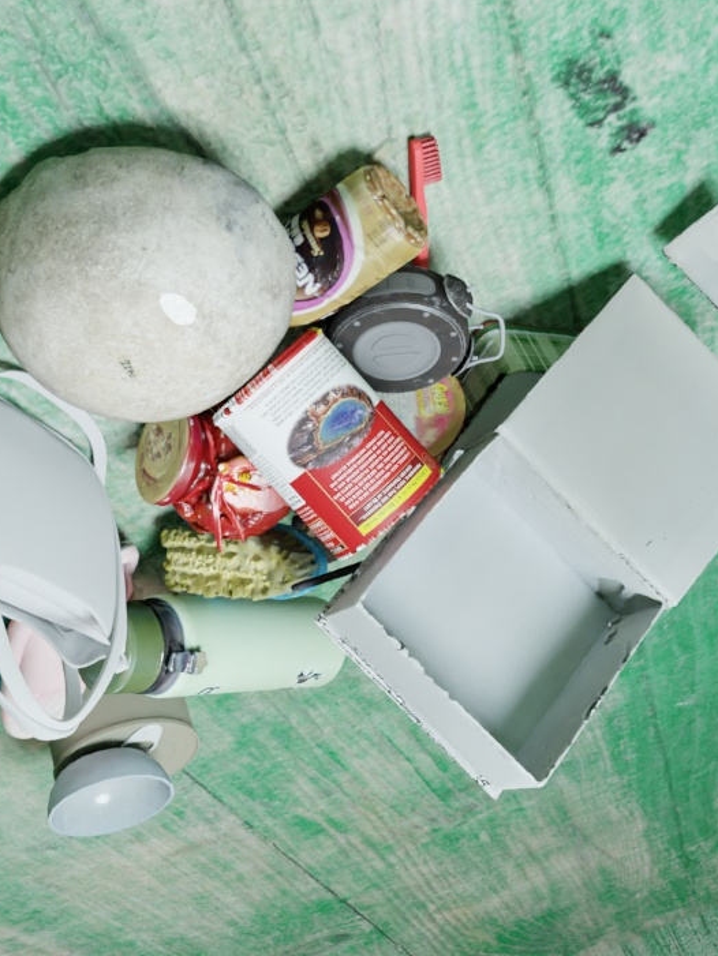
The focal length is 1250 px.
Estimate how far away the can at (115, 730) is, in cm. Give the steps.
Opposite edges: (49, 743), (198, 747)
Actual span across the line of sight ~ 13.0 cm
Span in the image = sqrt((198 - 49)**2 + (747 - 743)**2) = 149 px
Distance = focal length * actual span / span in the image = 1250 * 13.0 / 149 = 109.1 cm
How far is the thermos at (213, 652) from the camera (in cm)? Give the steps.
Opposite edges: (124, 652), (345, 654)
Actual span across the line of sight ~ 16.7 cm
Span in the image = sqrt((345 - 124)**2 + (654 - 652)**2) = 221 px
Distance = focal length * actual span / span in the image = 1250 * 16.7 / 221 = 94.5 cm
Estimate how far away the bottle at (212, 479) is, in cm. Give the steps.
Opposite edges: (147, 423), (247, 538)
Actual span across the line of sight ~ 10.1 cm
Span in the image = sqrt((247 - 147)**2 + (538 - 423)**2) = 152 px
Distance = focal length * actual span / span in the image = 1250 * 10.1 / 152 = 83.1 cm
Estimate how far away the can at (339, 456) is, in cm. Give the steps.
Opposite edges: (261, 369), (397, 522)
Actual span across the line of sight ~ 12.4 cm
Span in the image = sqrt((397 - 261)**2 + (522 - 369)**2) = 205 px
Distance = focal length * actual span / span in the image = 1250 * 12.4 / 205 = 75.6 cm
